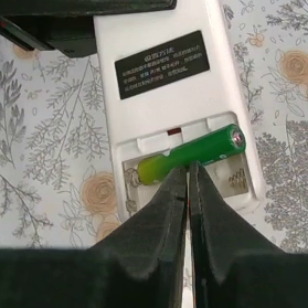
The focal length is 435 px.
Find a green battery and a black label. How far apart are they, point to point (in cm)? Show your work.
Green battery: at (194, 152), depth ≈ 14.9 cm
Black label: at (161, 64), depth ≈ 16.3 cm
Difference in the image plane ≈ 3.4 cm
Depth difference = 16.3 − 14.9 = 1.4 cm
Total distance = √(difference in the image plane² + depth difference²) = √(3.4² + 1.4²) = 3.7 cm
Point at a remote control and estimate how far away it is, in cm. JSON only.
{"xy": [158, 103], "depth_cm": 16.0}
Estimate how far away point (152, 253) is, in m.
0.08
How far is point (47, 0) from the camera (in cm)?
17.3
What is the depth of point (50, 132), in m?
0.42
